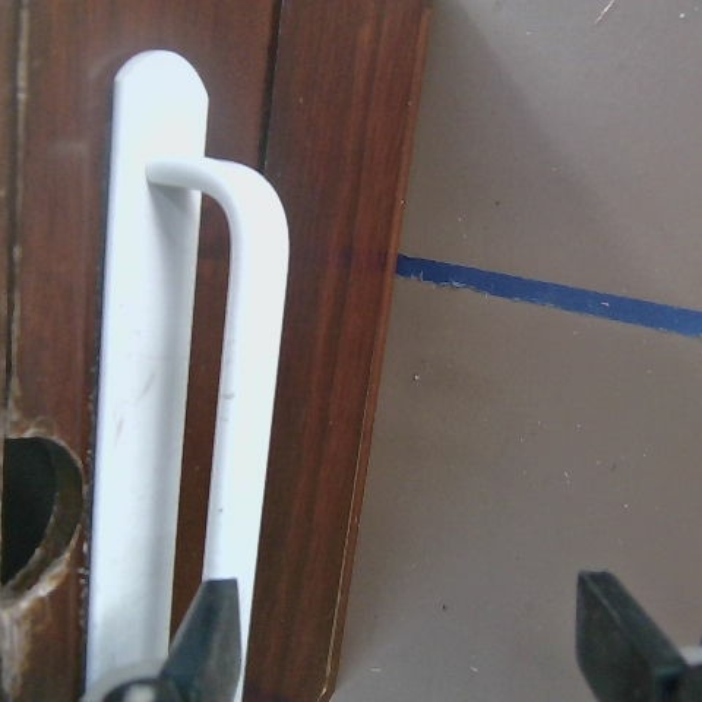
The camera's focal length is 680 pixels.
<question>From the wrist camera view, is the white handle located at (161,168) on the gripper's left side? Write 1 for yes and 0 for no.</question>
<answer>1</answer>
